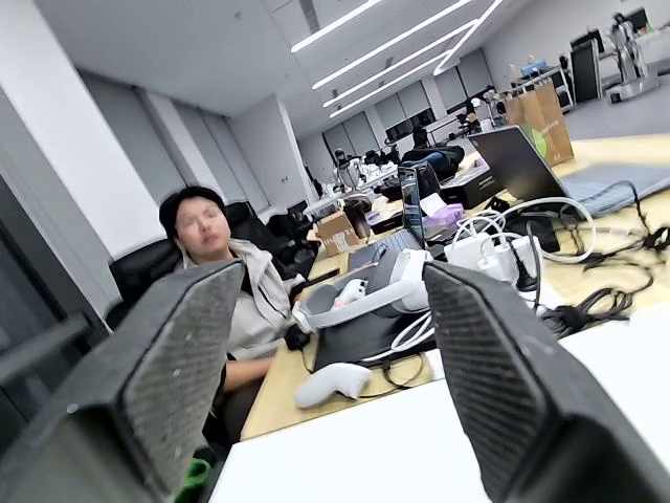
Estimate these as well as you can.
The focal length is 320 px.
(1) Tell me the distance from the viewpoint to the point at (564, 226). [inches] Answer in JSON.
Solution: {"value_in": 27.1}
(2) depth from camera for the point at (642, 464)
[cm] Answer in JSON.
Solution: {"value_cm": 4.0}
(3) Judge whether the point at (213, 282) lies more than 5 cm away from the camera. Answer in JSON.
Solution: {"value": true}
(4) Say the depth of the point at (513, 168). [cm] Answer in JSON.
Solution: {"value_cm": 81.0}
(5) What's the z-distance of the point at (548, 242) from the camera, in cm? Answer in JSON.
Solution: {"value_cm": 63.1}
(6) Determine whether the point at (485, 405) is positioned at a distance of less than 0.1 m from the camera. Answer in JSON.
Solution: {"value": true}
